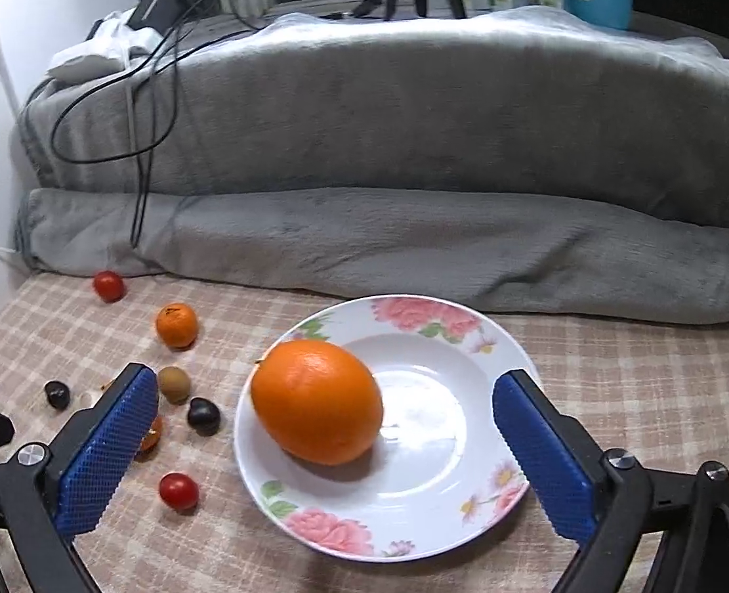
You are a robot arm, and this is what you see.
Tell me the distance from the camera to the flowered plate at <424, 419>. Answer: Approximately 9.7 inches.
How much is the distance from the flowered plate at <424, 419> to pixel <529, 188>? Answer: Approximately 7.5 inches.
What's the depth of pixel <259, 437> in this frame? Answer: Approximately 8.7 inches.
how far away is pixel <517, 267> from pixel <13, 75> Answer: Approximately 24.6 inches.
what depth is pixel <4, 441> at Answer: Approximately 5.6 inches.
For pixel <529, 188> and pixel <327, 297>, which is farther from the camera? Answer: Pixel <327, 297>.
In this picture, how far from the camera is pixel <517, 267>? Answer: Approximately 11.5 inches.
